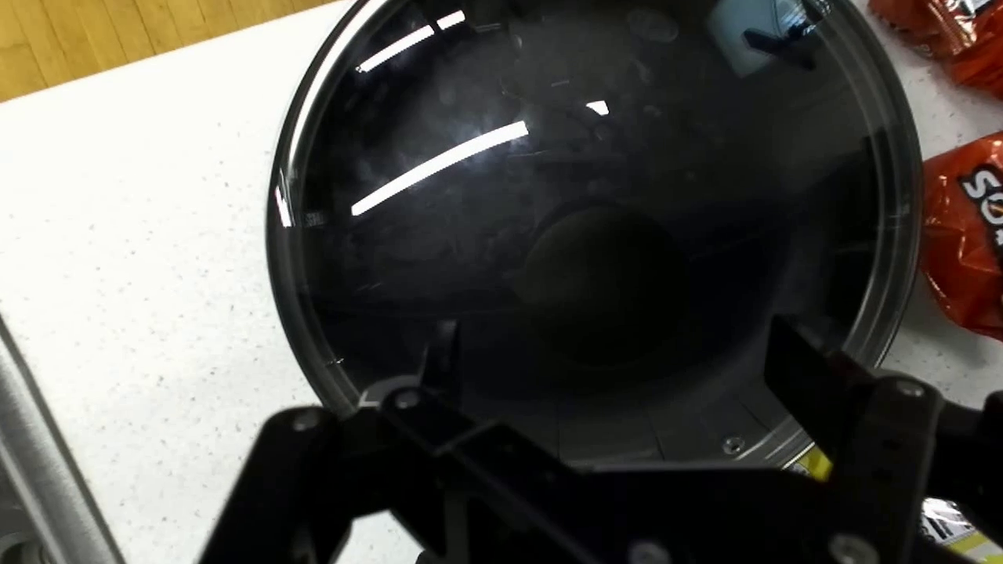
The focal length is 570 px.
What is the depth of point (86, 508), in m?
0.36
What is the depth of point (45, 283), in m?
0.32
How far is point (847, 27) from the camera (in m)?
0.23
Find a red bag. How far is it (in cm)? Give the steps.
Pixel: (962, 216)
Endpoints: (961, 146), (961, 325)
Apparent size = 325 − 146 = 179 px
Physical size ≈ 8.7 cm
Distance from the camera = focal length × physical size ÷ apparent size = 570 × 8.7 ÷ 179 = 27.7 cm
